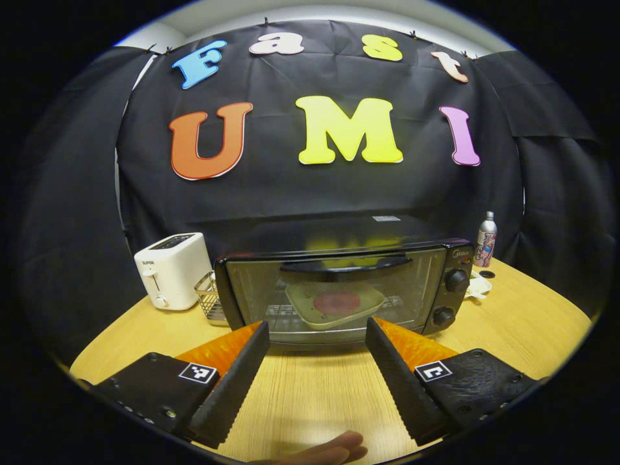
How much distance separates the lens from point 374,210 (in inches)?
23.99

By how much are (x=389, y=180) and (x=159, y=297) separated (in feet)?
2.361

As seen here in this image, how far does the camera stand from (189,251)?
0.422 metres

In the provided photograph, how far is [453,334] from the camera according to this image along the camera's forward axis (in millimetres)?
247

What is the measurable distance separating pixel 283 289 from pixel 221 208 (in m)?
0.480

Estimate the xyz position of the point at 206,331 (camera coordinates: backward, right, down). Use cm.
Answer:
(-31.4, -19.9, 21.1)

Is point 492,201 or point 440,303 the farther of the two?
point 492,201

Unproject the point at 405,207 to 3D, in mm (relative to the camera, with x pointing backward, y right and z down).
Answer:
(-608, 304, -92)

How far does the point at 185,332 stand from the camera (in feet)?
0.991

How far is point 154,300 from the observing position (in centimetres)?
35.2

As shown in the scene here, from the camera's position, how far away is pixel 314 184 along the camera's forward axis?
592 mm

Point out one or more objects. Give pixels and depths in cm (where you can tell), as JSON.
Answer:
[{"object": "black electric oven", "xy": [347, 290], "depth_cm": 22.4}, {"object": "white toaster", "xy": [173, 270], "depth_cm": 35.5}, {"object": "small bottle", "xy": [485, 239], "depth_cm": 41.7}, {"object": "wire basket", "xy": [210, 303]}]

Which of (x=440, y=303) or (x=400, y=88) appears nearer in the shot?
(x=440, y=303)

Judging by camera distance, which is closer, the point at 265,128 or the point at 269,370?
the point at 269,370

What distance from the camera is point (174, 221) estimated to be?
2.003 ft

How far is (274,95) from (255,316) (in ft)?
2.328

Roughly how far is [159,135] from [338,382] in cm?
92.7

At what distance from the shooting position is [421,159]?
0.570 m
